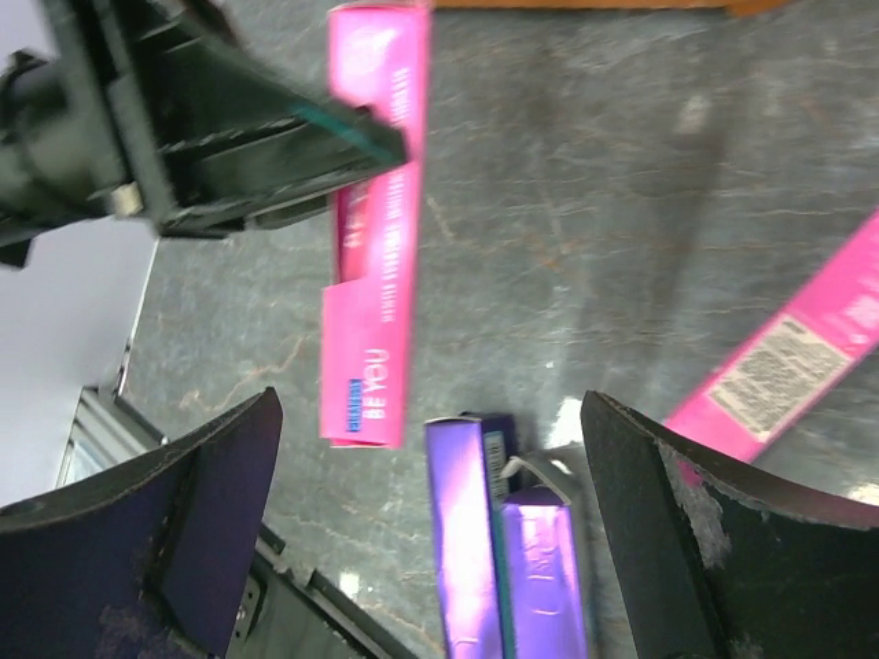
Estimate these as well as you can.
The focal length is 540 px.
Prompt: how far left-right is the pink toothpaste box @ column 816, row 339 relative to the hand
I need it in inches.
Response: Right by 7in.

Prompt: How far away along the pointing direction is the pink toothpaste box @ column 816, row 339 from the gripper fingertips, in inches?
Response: 3in.

